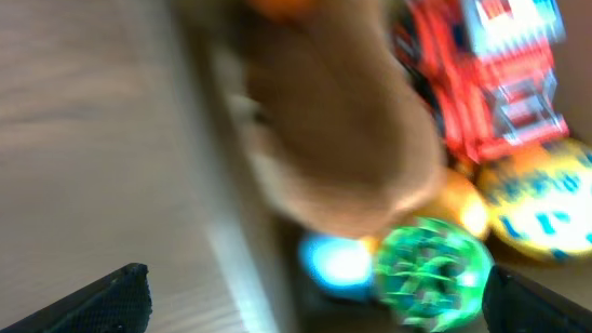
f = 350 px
What is the distance between the camera and the point at (119, 213)? No need to be exact. 24 cm.
How far does the point at (347, 234) lie from the point of view of this shot? No need to be exact. 18 cm.
Which is closer to the camera if you compare the point at (441, 107) and the point at (273, 250)? The point at (441, 107).
Give me the depth of the point at (237, 295). No need to be exact. 25 cm.
Distance of the point at (66, 177) from the lens? No need to be exact. 24 cm.
Can you measure the point at (347, 234) to the point at (257, 243)? No need to be exact. 7 cm.
